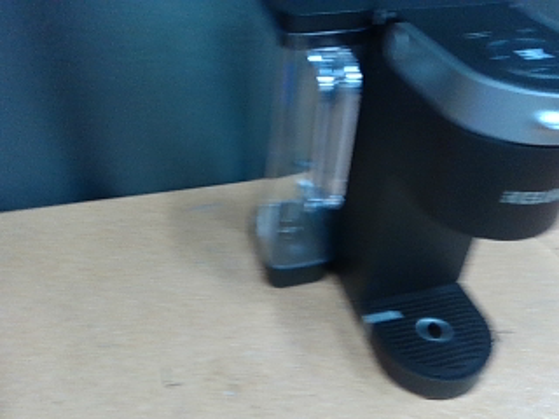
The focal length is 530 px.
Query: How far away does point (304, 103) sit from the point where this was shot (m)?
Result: 0.445 meters
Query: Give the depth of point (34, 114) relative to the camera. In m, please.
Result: 0.638 meters
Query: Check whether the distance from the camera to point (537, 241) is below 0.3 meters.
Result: no
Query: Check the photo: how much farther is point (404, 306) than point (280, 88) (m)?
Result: 0.092 meters
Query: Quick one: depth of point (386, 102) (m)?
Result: 0.432 meters
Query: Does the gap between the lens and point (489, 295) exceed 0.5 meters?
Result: yes
